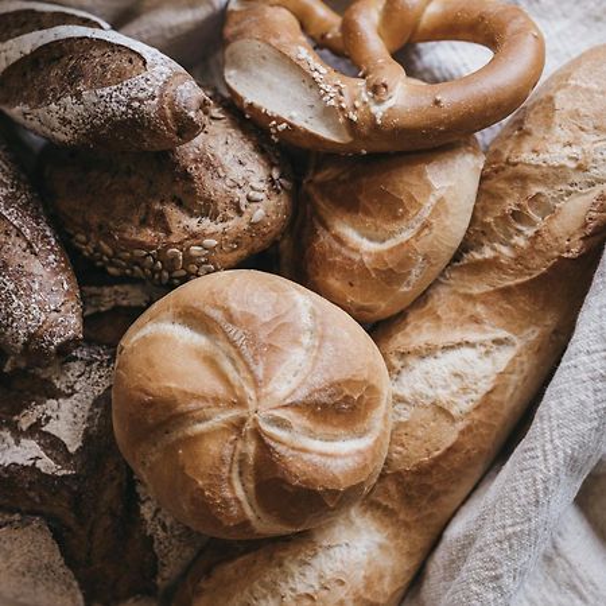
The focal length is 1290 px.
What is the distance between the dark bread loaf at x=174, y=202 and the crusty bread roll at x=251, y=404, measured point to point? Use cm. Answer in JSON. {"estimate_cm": 9.4}
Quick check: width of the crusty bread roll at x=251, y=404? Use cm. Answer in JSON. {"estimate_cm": 9.8}
